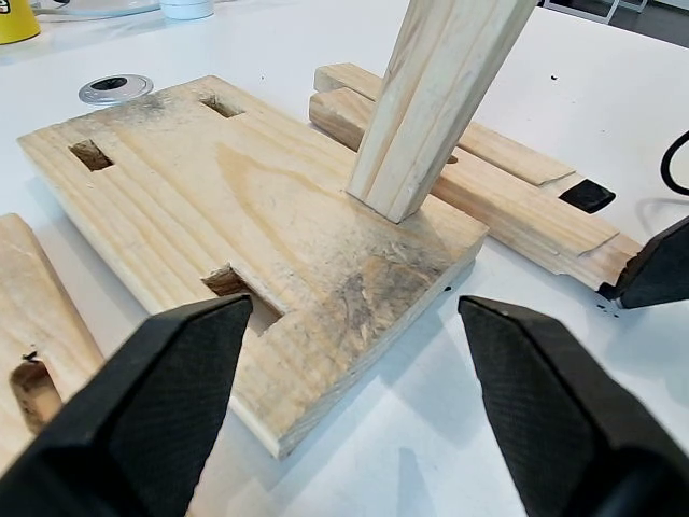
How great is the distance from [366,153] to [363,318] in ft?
0.26

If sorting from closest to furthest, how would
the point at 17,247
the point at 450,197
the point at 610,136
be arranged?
the point at 17,247 → the point at 450,197 → the point at 610,136

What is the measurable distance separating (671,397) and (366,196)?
0.16 meters

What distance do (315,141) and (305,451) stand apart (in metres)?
0.17

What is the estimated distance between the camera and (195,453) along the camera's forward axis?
6.8cm

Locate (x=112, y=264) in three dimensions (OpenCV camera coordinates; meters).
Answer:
(-0.103, -0.007, 0.141)

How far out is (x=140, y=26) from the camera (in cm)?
41.5

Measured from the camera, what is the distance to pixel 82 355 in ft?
0.38

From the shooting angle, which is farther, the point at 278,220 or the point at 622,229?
the point at 622,229

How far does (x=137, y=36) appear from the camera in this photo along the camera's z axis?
390 millimetres

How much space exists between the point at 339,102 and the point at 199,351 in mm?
223

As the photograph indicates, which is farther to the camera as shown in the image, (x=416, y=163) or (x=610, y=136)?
(x=610, y=136)

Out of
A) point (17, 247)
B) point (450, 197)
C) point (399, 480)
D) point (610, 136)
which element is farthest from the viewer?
point (610, 136)

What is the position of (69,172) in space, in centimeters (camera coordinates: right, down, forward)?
(-14.2, -5.5, 16.4)

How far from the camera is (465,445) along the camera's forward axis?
122 millimetres

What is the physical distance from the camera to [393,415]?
0.13 m

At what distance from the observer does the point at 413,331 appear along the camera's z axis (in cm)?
15.2

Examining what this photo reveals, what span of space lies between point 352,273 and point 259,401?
61 millimetres

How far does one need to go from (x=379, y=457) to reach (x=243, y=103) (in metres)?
0.23

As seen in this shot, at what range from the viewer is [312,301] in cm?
12.8

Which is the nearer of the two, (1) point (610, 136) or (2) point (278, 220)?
(2) point (278, 220)

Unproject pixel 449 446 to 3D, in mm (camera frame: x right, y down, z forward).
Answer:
(36, 61, 121)

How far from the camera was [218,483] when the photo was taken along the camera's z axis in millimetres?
109
